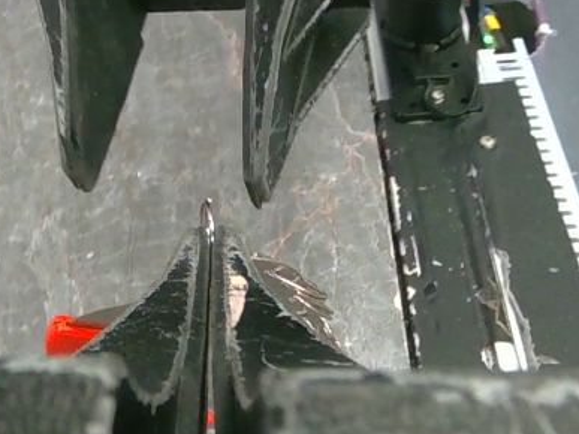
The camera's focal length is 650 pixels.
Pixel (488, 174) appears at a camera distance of 0.492 meters.
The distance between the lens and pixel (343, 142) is 0.522 meters.
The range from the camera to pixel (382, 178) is 0.503 meters.
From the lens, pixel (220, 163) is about 0.520 meters away.
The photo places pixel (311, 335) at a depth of 0.089 meters.
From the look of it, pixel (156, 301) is 0.101 meters from the camera.
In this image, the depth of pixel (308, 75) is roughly 0.194 meters.
